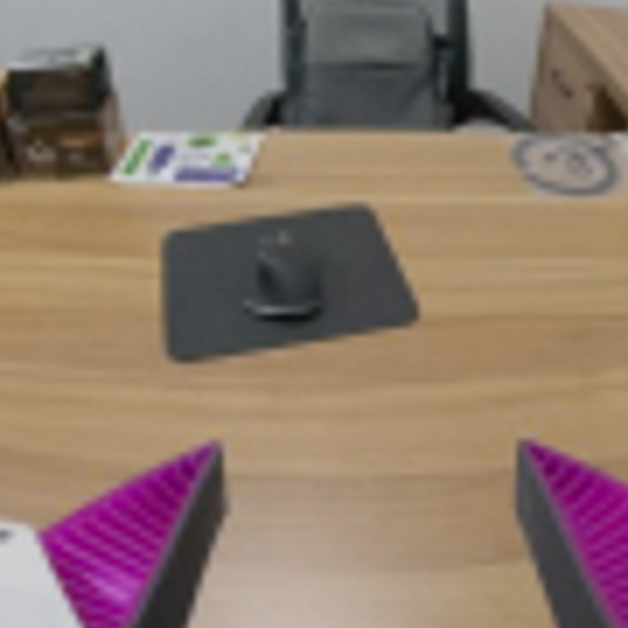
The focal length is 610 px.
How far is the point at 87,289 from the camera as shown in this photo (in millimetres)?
660

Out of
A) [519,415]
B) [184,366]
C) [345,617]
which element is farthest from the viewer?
[184,366]

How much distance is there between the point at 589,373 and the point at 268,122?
90.9cm

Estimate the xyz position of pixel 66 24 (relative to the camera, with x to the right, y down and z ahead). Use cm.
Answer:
(-88.6, -96.3, 182.1)

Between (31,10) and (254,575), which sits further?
(31,10)

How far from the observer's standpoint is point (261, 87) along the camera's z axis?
1992 mm

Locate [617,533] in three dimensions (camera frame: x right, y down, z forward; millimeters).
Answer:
(61, 48, 111)

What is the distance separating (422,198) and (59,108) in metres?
0.51

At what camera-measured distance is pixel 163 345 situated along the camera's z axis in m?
0.60

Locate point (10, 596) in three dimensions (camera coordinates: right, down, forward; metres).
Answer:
(-0.053, 0.050, 0.087)

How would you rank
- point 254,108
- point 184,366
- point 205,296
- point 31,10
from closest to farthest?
1. point 184,366
2. point 205,296
3. point 254,108
4. point 31,10

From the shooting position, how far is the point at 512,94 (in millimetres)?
1966

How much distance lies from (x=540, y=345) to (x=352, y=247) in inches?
9.47

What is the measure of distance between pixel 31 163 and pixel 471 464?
2.311ft

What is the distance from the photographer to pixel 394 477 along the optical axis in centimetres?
49.1

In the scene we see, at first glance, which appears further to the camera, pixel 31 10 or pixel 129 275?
pixel 31 10

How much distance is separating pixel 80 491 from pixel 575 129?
1.28m

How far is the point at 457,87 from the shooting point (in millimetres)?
1284

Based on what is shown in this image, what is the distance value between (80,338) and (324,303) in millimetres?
260

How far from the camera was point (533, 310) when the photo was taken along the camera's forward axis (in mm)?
617

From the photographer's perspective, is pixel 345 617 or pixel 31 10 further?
pixel 31 10

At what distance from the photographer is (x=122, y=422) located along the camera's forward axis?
0.54 meters

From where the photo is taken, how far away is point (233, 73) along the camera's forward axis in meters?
1.96
